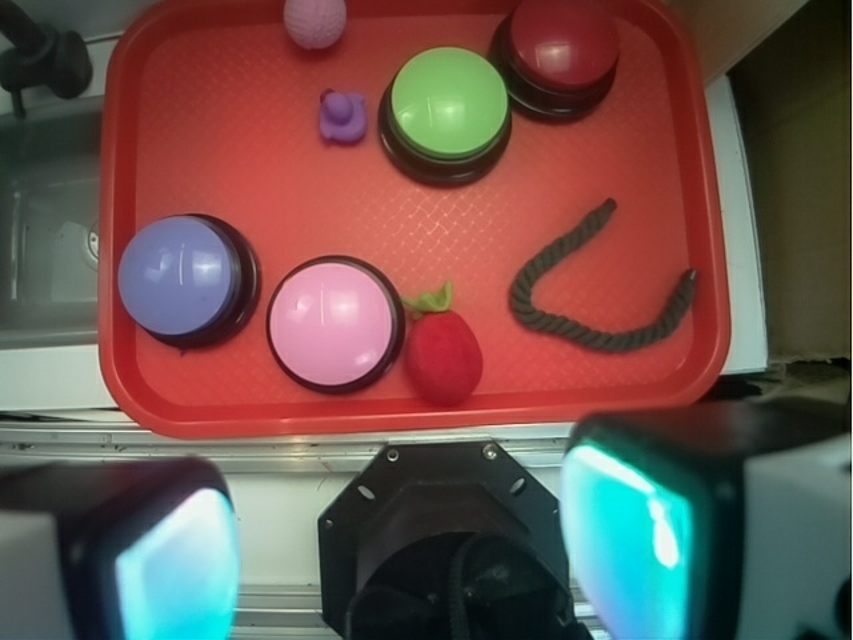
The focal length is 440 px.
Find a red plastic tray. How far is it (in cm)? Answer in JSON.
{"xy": [211, 132], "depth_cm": 29.8}
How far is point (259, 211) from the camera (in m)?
0.296
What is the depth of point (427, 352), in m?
0.257
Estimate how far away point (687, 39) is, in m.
0.284
